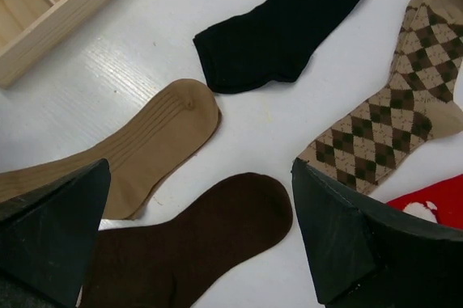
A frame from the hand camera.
Which should a helper touch first if told to work through the objects from left to right in this photo, the red sock at (436, 203) or the brown sock at (180, 120)? Answer in JSON.
Answer:
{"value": "the brown sock"}
If the photo were cut vertically halfway between the tan sock at (413, 111) and the brown sock at (180, 120), would the brown sock at (180, 120) be on the right or left piece? Answer in JSON.
Answer:
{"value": "left"}
If you push the red sock at (436, 203) sideways from its left side, as seen from the camera, does it move toward the gripper or away from the gripper? Answer in JSON.
Answer:
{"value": "away from the gripper"}
If the gripper's shell got scuffed by the tan sock at (413, 111), which side, right or left in the camera's view, would the scuff least likely be on? Answer in JSON.
Answer:
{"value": "left"}
With a dark bar growing down from the image's top, would the brown sock at (180, 120) stay uncovered longer than the red sock at (436, 203)? Answer in JSON.
Answer:
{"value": "no"}
